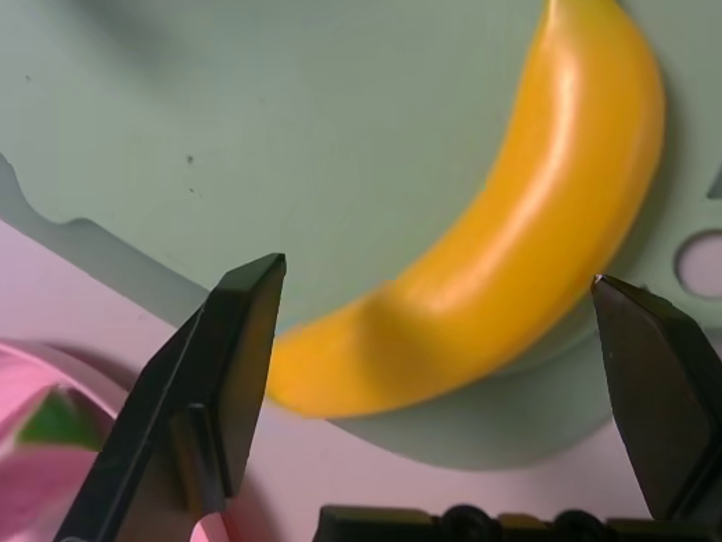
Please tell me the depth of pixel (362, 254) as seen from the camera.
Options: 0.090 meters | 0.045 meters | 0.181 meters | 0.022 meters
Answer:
0.181 meters
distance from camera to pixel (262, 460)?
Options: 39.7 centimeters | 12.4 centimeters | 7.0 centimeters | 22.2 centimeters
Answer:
22.2 centimeters
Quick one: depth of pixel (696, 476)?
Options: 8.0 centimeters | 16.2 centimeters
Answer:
8.0 centimeters
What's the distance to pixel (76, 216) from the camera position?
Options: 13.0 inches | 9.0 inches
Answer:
9.0 inches
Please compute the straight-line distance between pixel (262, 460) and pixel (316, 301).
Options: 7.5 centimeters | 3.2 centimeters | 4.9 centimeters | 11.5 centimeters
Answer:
7.5 centimeters
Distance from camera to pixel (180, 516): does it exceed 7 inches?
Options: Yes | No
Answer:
No
